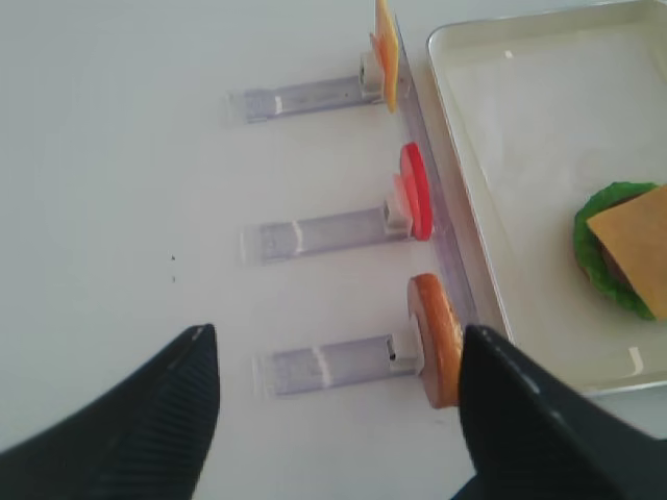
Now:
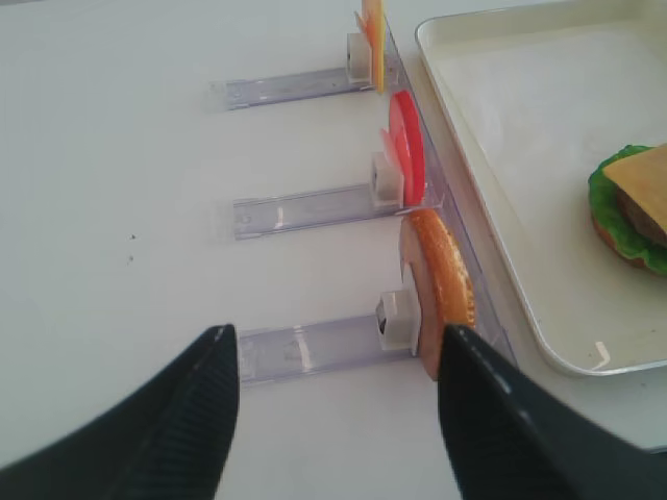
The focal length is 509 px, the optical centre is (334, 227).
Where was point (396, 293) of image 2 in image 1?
[403, 333]
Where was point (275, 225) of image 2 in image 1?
[297, 249]
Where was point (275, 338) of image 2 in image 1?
[302, 357]
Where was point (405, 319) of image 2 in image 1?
[411, 356]
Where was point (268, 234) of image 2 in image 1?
[291, 259]
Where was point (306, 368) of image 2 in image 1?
[327, 383]
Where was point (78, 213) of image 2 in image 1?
[122, 233]
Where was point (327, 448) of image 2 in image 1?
[346, 451]
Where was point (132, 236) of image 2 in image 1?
[172, 258]
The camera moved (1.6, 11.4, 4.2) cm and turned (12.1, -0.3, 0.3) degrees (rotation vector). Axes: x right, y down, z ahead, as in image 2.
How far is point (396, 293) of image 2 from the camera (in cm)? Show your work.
Same point in image 1: (403, 333)
Lens distortion: small
Without the rotation = (403, 333) rotated by (-12.1, 0.3, -0.3) degrees = (412, 452)
Parallax in y = 452 − 293 = 159 px
Pixels from centre = 452 − 227 = 225 px
Depth = (focal length × move down − pixels from centre × move ahead) ÷ parallax = (509 × 11.4 − 225 × 4.2) ÷ 159 = (5802.6 − 945) ÷ 159 = 4857.6 ÷ 159 = 30.6 cm
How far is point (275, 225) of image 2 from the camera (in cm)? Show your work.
Same point in image 1: (297, 249)
Lens distortion: small
Without the rotation = (297, 249) rotated by (-12.1, 0.3, -0.3) degrees = (299, 360)
Parallax in y = 360 − 225 = 135 px
Pixels from centre = 360 − 227 = 133 px
Depth = (focal length × move down − pixels from centre × move ahead) ÷ parallax = (509 × 11.4 − 133 × 4.2) ÷ 135 = (5802.6 − 558.6) ÷ 135 = 5244 ÷ 135 = 38.8 cm
